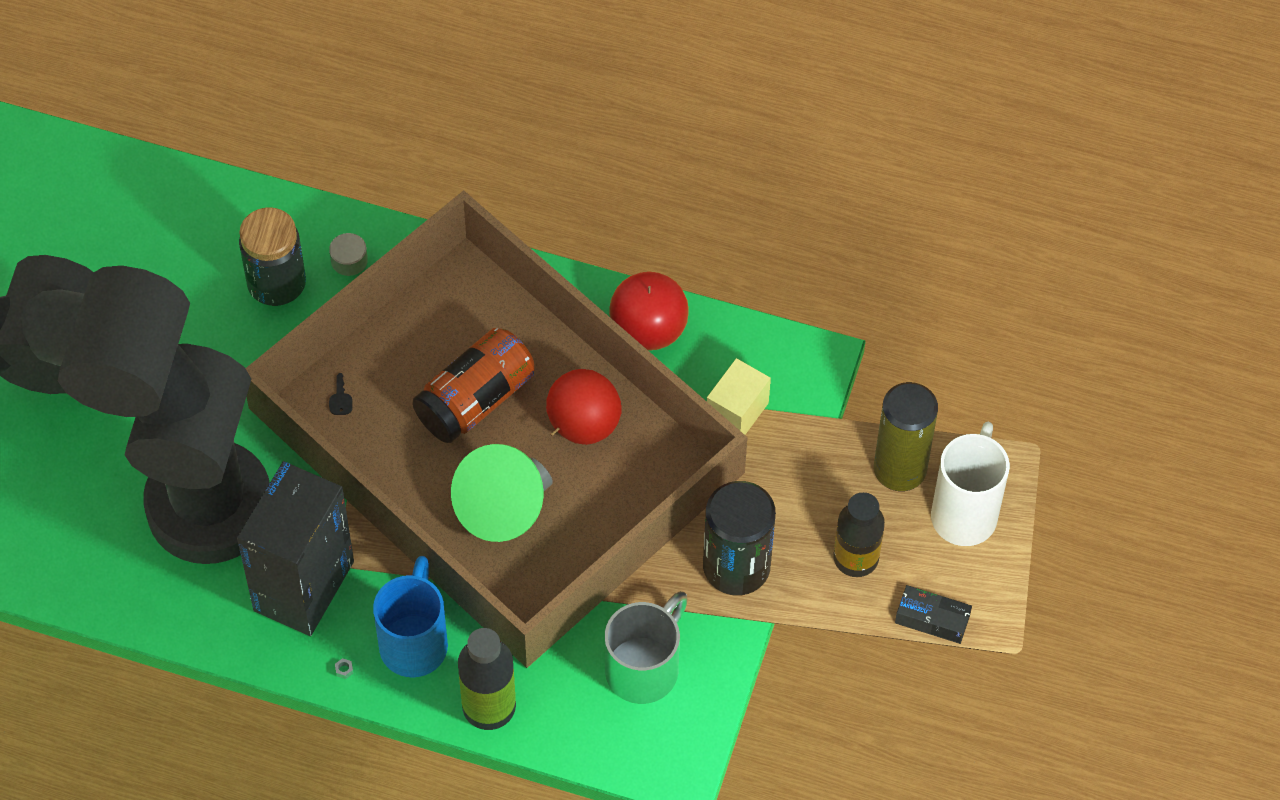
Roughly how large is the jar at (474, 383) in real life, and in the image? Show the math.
Actual size ≈ 12.6 cm
Opposite edges: (425, 426), (522, 343)
Apparent size = √((522 - 425)² + (426 - 343)²) = 128 px
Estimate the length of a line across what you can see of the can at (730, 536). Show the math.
Actual size ≈ 6.4 cm
Opposite edges: (704, 534), (772, 541)
Apparent size = √((772 - 704)² + (541 - 534)²) = 68 px
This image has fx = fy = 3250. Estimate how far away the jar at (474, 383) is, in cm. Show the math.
Distance = focal length × actual size / apparent size = 3250 × 12.6 / 128 = 319.9 cm
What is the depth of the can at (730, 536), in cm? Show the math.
Distance = focal length × actual size / apparent size = 3250 × 6.4 / 68 = 305.9 cm
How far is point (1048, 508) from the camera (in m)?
4.204
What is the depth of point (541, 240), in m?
4.396
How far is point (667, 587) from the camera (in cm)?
315.4
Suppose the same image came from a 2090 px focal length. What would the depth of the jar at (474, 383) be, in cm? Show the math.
Distance = focal length × actual size / apparent size = 2090 × 12.6 / 128 = 205.7 cm
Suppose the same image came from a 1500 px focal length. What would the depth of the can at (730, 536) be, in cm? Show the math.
Distance = focal length × actual size / apparent size = 1500 × 6.4 / 68 = 141.2 cm
